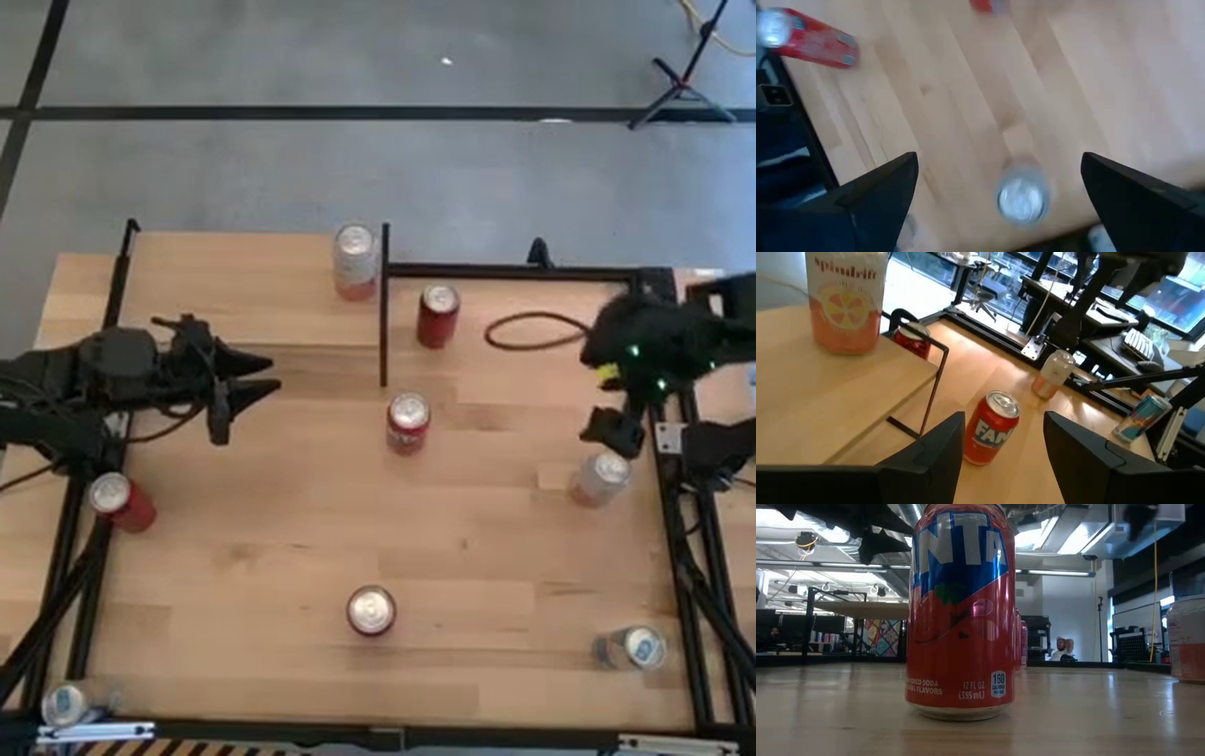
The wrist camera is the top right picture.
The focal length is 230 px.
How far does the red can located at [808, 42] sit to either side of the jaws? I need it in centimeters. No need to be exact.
25 left
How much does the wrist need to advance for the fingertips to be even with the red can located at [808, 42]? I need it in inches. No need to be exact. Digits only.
10
